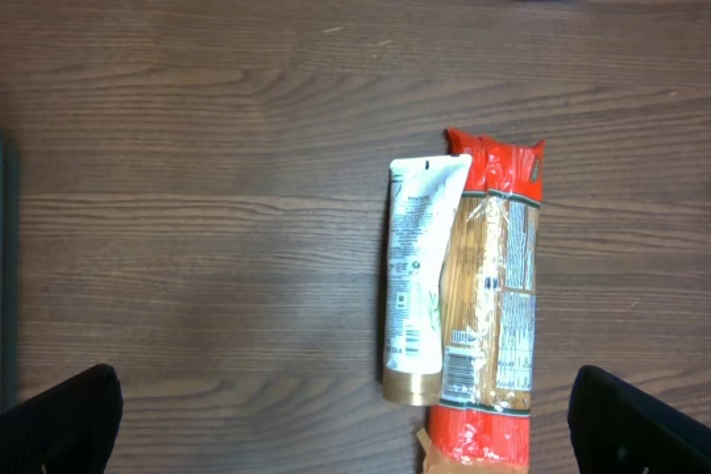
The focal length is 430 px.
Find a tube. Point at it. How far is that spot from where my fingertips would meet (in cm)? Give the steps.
Where the fingertips would meet: at (334, 389), depth ≈ 9.5 cm
Tube: at (428, 178), depth ≈ 37.3 cm
Ahead = object depth - fingertip depth = 37.3 - 9.5 = 27.8 cm
Right of the fingertips ≈ 7.9 cm
Down from the fingertips ≈ -8.6 cm
Straight-line distance = sqrt(ahead^2 + right^2 + down^2) = sqrt(27.8^2 + 7.9^2 + (-8.6)^2) = 30.2 cm
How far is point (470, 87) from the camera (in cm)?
42.3
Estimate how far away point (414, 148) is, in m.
0.409
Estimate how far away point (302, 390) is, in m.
0.375
